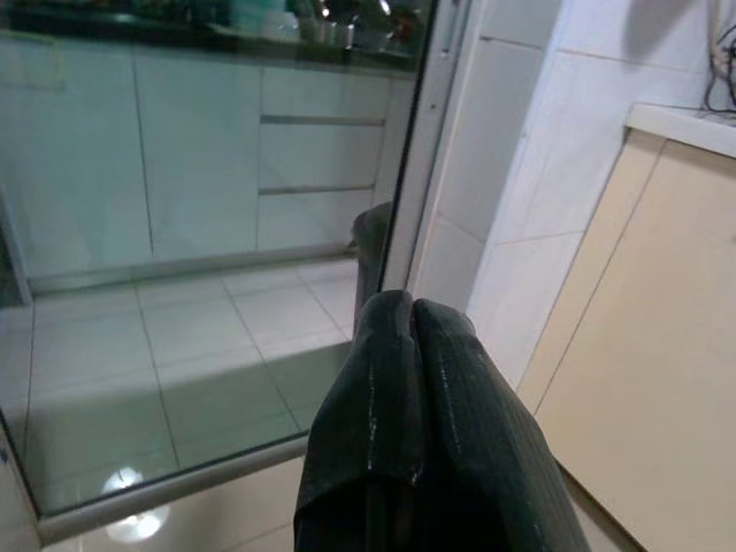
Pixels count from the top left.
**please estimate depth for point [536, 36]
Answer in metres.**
About 0.601 metres

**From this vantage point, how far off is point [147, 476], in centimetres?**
About 94.8 centimetres

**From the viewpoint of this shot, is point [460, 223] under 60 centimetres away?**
Nope

